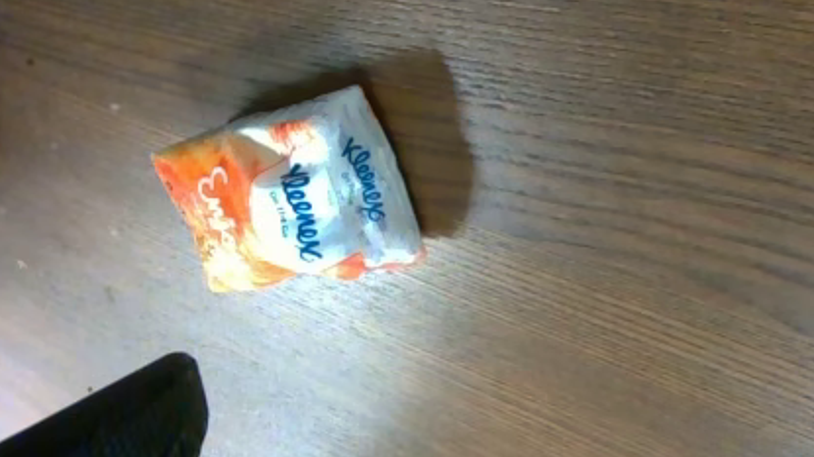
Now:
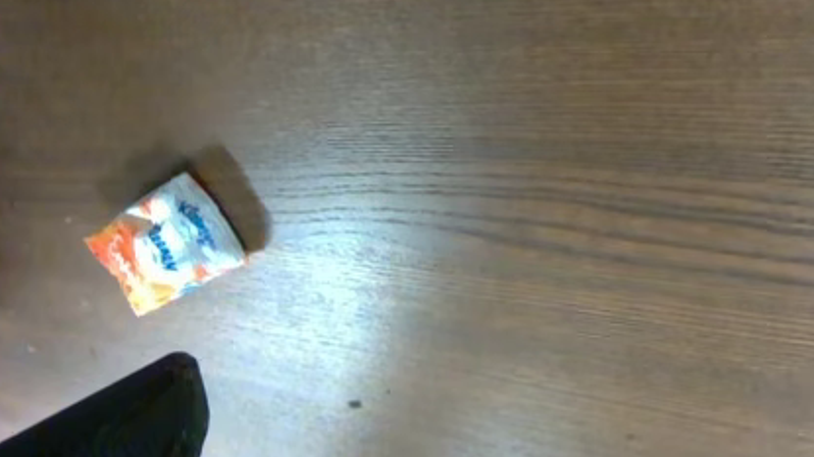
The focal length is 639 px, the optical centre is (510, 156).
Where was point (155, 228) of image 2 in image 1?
[297, 176]
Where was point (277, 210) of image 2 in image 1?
[502, 186]
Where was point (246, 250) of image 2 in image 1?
[424, 235]
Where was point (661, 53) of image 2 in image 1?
out of view
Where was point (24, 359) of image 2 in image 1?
[7, 272]
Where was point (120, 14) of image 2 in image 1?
out of view
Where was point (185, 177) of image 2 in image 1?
[356, 96]
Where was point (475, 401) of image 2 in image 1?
out of view
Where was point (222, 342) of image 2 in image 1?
[323, 346]
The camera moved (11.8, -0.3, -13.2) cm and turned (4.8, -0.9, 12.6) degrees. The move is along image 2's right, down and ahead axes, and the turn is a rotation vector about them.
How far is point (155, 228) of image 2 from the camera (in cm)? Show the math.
Same point in image 1: (297, 176)
Lens distortion: small
Corrected for the turn = (297, 176) rotated by (-4.8, 0.9, -12.6) degrees = (322, 274)
Disparity in x = 322 − 155 = 167 px
Pixels from centre = 322 − 510 = -188 px
Depth = (focal length × move right − pixels from centre × move ahead) / disparity = (639 × 11.8 − (-188) × (-13.2)) / 167 = (7540.2 − 2481.6) / 167 = 5058.6 / 167 = 30.3 cm
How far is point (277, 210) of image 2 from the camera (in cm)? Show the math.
Same point in image 1: (502, 186)
Lens distortion: small
Corrected for the turn = (502, 186) rotated by (-4.8, 0.9, -12.6) degrees = (525, 239)
Disparity in x = 525 − 277 = 248 px
Pixels from centre = 525 − 510 = 15 px
Depth = (focal length × move right − pixels from centre × move ahead) / disparity = (639 × 11.8 − 15 × (-13.2)) / 248 = (7540.2 − (-198)) / 248 = 7738.2 / 248 = 31.2 cm
